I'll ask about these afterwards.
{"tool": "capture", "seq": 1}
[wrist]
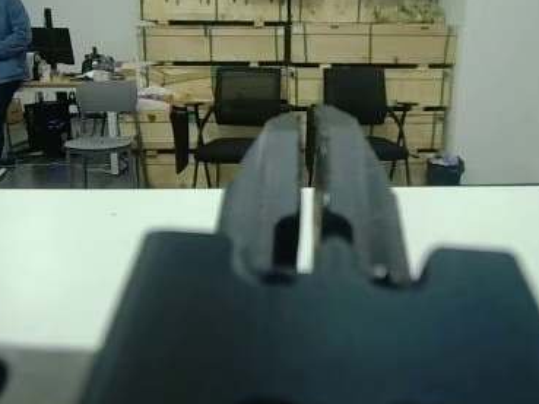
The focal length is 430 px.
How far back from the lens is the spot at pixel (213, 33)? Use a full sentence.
In this image, the depth of the spot at pixel (213, 33) is roughly 9.3 feet.
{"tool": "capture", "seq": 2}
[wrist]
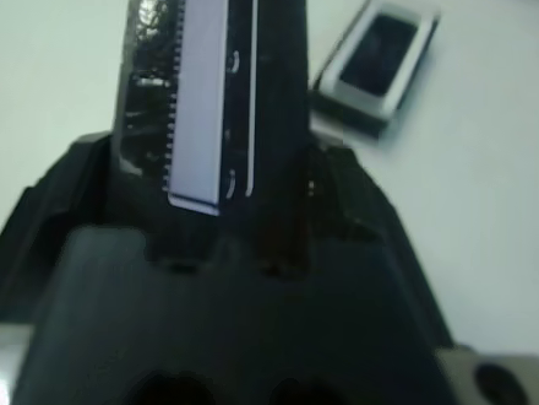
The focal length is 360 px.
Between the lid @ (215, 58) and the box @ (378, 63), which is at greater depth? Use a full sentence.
Depth comparison of the lid @ (215, 58) and the box @ (378, 63): the farther is the box.
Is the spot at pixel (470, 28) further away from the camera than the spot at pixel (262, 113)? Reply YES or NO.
YES
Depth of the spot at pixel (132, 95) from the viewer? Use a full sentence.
Measured from the camera, the spot at pixel (132, 95) is 0.3 feet away.
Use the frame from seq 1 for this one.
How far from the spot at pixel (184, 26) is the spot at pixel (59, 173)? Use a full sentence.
The Euclidean distance from the spot at pixel (59, 173) to the spot at pixel (184, 26) measures 5.3 feet.
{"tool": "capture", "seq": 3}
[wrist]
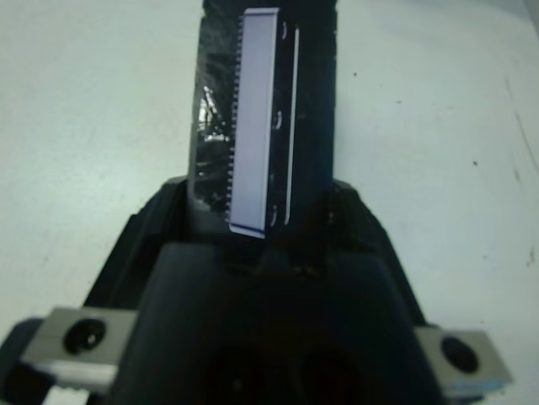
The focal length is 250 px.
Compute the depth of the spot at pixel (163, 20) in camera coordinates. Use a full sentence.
Measured from the camera, the spot at pixel (163, 20) is 0.5 feet away.
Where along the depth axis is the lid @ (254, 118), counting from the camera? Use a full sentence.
Along the camera's viewing axis, the lid @ (254, 118) is 0.3 feet out.
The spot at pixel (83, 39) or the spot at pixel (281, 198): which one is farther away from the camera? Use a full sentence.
In terms of distance to the camera, between the spot at pixel (83, 39) and the spot at pixel (281, 198) the larger belongs to the spot at pixel (83, 39).
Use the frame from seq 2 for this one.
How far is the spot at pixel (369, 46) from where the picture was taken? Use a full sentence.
The spot at pixel (369, 46) sits 0.7 feet from the camera.
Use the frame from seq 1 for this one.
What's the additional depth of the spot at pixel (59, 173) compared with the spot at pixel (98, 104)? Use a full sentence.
The front-to-back separation from the spot at pixel (98, 104) back to the spot at pixel (59, 173) is 3.7 feet.
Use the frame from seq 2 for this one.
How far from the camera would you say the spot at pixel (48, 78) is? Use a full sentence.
The spot at pixel (48, 78) sits 0.7 feet from the camera.
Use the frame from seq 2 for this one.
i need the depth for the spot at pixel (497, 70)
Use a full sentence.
The z-distance from the camera to the spot at pixel (497, 70) is 0.9 feet.
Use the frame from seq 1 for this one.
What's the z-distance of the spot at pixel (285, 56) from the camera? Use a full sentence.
Judging by eye, the spot at pixel (285, 56) is 9.3 feet from the camera.
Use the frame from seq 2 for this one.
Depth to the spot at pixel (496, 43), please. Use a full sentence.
Judging by eye, the spot at pixel (496, 43) is 0.9 feet from the camera.
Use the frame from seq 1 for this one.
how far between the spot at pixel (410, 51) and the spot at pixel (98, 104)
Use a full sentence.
The distance of the spot at pixel (410, 51) from the spot at pixel (98, 104) is about 6.3 feet.
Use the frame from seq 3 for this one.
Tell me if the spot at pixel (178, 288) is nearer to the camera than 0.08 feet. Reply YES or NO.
NO
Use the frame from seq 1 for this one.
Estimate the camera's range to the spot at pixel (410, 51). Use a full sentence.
The camera's distance to the spot at pixel (410, 51) comes out to 8.7 feet.
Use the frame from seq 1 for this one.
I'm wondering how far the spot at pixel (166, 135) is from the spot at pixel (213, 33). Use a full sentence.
In the real scene, the spot at pixel (213, 33) and the spot at pixel (166, 135) are separated by 2.5 feet, point to point.
